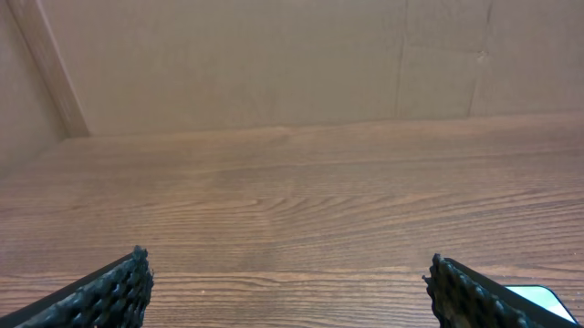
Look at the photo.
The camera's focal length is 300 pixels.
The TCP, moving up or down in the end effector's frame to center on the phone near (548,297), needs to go 89 mm down.
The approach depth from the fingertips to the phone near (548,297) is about 63 mm.
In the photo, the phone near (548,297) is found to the right of the gripper.
